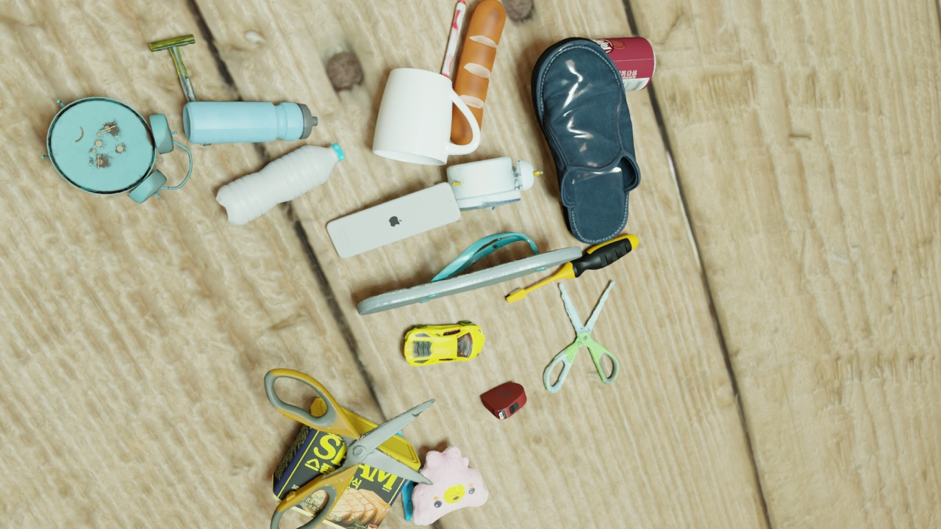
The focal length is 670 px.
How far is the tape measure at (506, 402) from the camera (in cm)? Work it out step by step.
Edges: (486, 408), (523, 388)
True size ≈ 5.3 cm
Size in the image = √((523 − 486)² + (408 − 388)²) = 42 px
Distance = focal length × true size / size in the image = 670 × 5.3 / 42 = 84.5 cm
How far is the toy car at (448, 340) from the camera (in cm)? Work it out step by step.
Edges: (402, 347), (484, 339)
True size ≈ 10.0 cm
Size in the image = √((484 − 402)² + (347 − 339)²) = 82 px
Distance = focal length × true size / size in the image = 670 × 10.0 / 82 = 81.7 cm
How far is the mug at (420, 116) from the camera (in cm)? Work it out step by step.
Edges: (373, 134), (480, 133)
True size ≈ 11.4 cm
Size in the image = √((480 − 373)² + (134 − 133)²) = 107 px
Distance = focal length × true size / size in the image = 670 × 11.4 / 107 = 71.4 cm
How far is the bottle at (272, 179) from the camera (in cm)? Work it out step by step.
Edges: (224, 209), (342, 150)
True size ≈ 13.7 cm
Size in the image = √((342 − 224)² + (209 − 150)²) = 132 px
Distance = focal length × true size / size in the image = 670 × 13.7 / 132 = 69.5 cm
